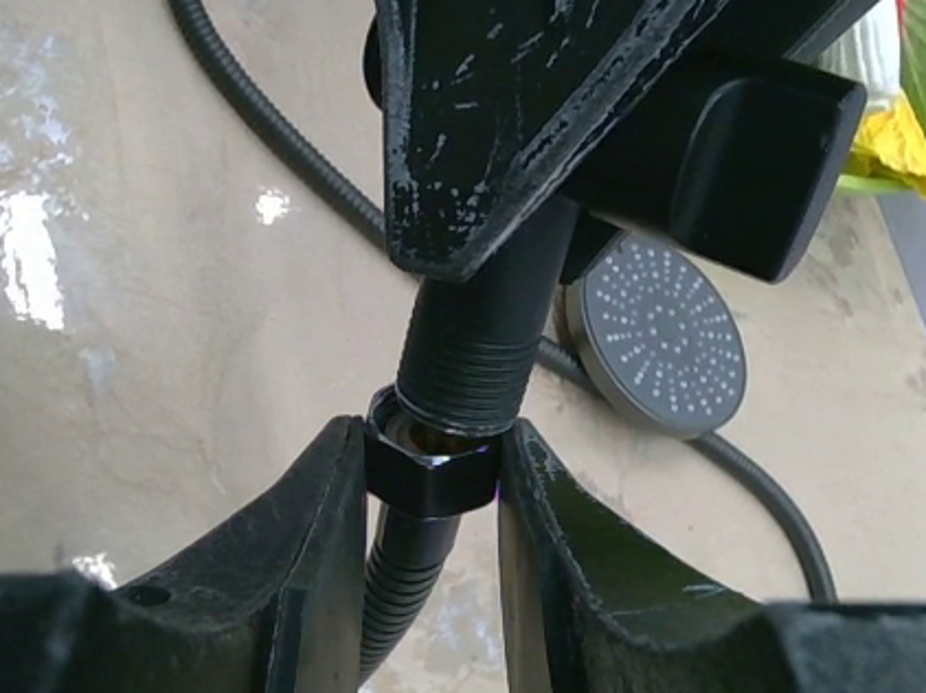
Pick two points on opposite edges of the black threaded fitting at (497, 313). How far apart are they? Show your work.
True span ≈ 1.8 cm
Endpoints: (421, 289), (542, 327)
Span in the image = √((542 − 421)² + (327 − 289)²) = 127 px
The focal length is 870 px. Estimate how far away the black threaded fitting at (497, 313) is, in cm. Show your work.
Depth = focal length × true span / span in the image = 870 × 1.8 / 127 = 12.3 cm
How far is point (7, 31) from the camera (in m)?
0.348
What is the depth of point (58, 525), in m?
0.308
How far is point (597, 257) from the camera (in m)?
0.133
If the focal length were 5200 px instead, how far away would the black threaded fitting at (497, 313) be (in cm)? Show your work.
Depth = focal length × true span / span in the image = 5200 × 1.8 / 127 = 73.7 cm
